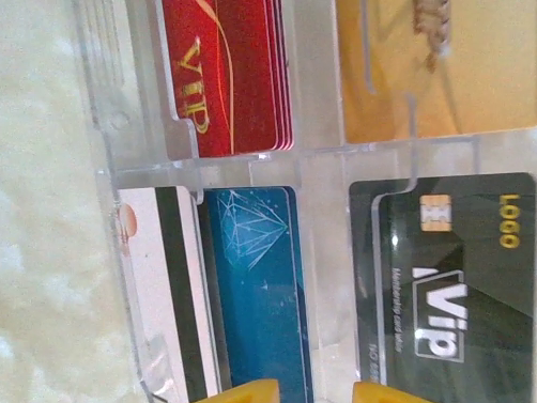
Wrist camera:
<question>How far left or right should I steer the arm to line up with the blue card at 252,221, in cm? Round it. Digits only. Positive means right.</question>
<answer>-2</answer>
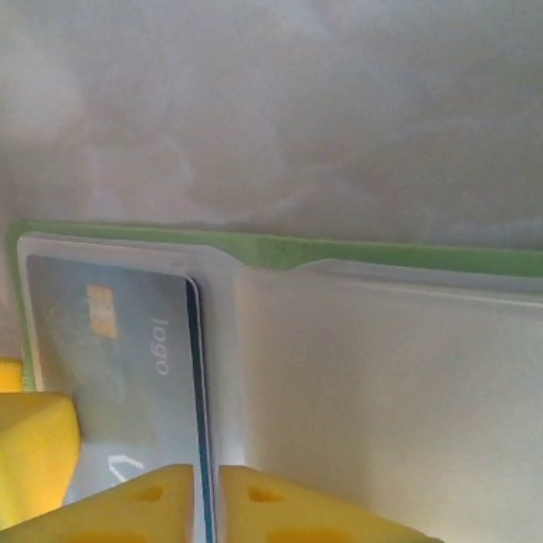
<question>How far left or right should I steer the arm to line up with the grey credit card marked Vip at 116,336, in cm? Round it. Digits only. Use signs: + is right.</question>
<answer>-2</answer>
